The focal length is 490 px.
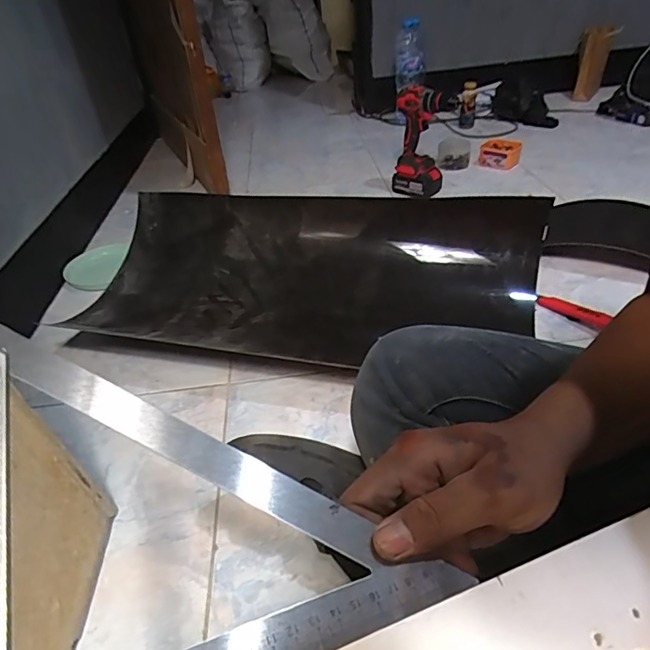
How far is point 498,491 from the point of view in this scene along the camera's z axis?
232mm

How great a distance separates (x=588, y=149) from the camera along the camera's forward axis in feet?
4.94

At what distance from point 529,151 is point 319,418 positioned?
123.8 centimetres

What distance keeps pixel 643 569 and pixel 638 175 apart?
139.0 cm

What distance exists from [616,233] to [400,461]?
2.706ft

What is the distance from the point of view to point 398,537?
232 mm

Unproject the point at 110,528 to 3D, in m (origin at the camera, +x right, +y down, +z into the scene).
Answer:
(-0.252, 0.238, 0.572)

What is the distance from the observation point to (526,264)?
33.70 inches

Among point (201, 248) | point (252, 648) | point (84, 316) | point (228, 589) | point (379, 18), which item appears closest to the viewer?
point (252, 648)

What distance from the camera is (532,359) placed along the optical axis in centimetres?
43.0

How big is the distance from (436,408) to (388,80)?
1919 mm

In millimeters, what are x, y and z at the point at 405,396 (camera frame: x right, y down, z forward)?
(69, 61, 414)

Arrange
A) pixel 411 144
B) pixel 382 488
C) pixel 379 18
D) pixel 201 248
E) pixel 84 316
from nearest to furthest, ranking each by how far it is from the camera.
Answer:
1. pixel 382 488
2. pixel 84 316
3. pixel 201 248
4. pixel 411 144
5. pixel 379 18

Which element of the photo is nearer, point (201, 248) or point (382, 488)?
point (382, 488)

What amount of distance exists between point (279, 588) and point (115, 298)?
620mm

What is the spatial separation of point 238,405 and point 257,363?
89 mm

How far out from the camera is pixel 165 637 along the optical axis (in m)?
0.48

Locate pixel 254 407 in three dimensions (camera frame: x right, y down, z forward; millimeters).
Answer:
(-105, 122, 722)

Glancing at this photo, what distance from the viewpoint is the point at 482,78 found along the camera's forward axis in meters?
1.95

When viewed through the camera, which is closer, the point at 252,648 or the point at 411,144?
the point at 252,648

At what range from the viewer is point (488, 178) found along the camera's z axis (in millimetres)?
1393

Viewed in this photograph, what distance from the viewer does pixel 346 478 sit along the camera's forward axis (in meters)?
0.49

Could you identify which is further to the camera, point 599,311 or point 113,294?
point 113,294
